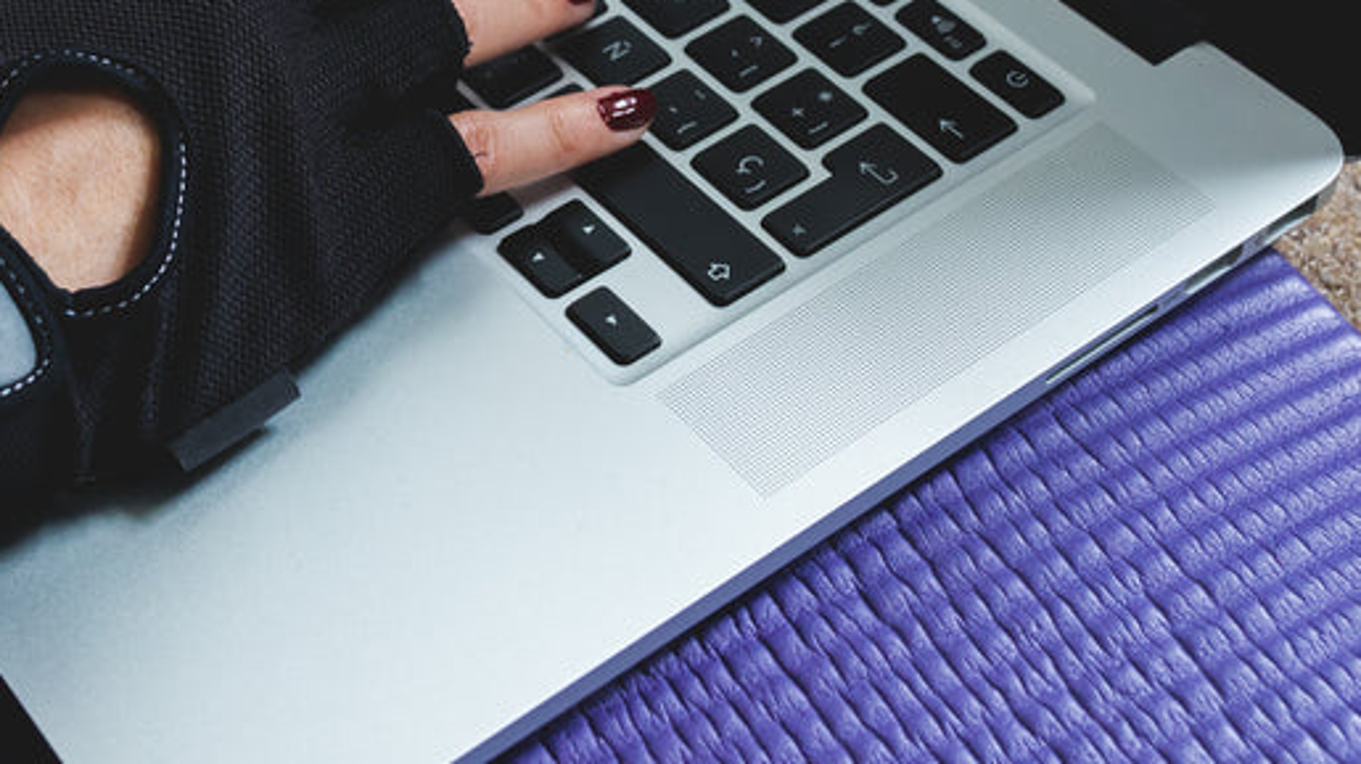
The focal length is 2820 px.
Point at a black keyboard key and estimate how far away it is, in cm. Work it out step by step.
Position in the image: (680, 223)
Edge pixels: (590, 162), (765, 284)
Size in pixels = √((765 - 590)² + (284 - 162)²) = 213 px
Real size ≈ 4.0 cm
Depth = focal length · real size / size in pixels = 2820 · 4.0 / 213 = 53.0 cm
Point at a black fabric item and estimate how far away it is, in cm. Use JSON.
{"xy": [241, 175], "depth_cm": 49.7}
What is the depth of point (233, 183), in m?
0.494
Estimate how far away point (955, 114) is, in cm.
54.3
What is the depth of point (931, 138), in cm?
54.0
